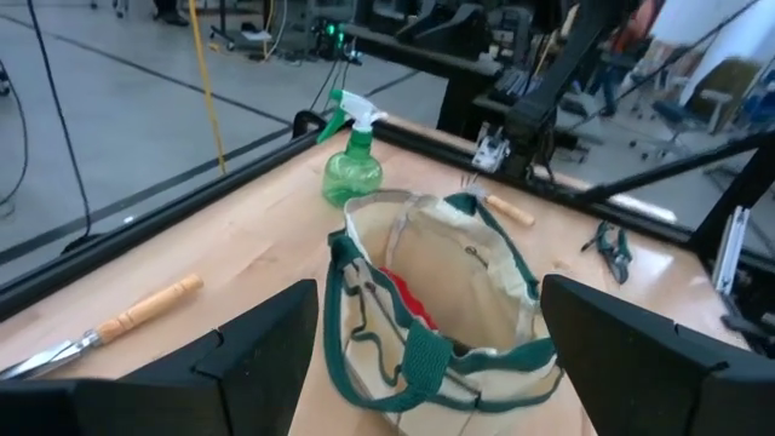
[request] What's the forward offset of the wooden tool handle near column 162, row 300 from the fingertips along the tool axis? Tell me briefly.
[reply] Looks like 21.2 centimetres.
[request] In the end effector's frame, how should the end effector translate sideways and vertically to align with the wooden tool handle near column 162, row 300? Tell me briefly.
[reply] Move 21.8 centimetres to the left and 13.3 centimetres down.
